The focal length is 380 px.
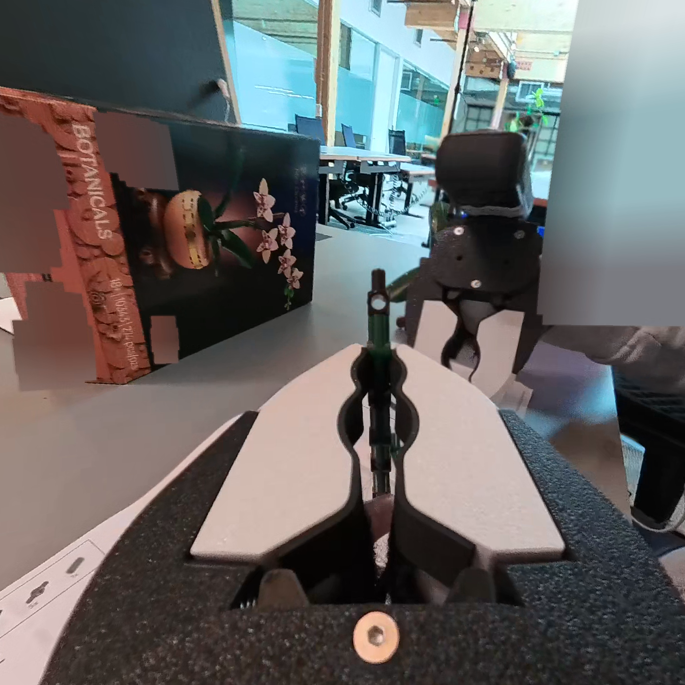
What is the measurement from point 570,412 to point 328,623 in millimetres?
359

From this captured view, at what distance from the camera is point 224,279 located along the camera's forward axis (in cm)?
38.3

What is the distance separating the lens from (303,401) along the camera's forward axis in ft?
0.33

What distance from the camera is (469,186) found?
0.19m

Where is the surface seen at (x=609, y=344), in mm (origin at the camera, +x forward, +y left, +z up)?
(316, -238, -2)

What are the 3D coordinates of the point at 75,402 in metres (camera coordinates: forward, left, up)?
(0.301, 0.197, -0.047)

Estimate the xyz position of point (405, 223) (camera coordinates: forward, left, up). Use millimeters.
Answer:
(4907, -834, 1486)

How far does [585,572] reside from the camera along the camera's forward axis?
2.12 inches

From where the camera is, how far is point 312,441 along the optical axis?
0.282 feet

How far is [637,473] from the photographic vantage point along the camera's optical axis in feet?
3.98

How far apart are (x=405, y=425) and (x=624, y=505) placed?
0.24 m

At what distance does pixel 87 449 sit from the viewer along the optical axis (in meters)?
0.26

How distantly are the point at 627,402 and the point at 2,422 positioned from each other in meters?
0.60

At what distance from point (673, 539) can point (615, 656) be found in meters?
0.44

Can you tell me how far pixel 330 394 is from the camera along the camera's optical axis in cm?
10.1

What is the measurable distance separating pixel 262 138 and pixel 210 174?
70mm

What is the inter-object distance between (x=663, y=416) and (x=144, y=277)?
0.55m

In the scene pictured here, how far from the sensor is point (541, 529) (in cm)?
6.1
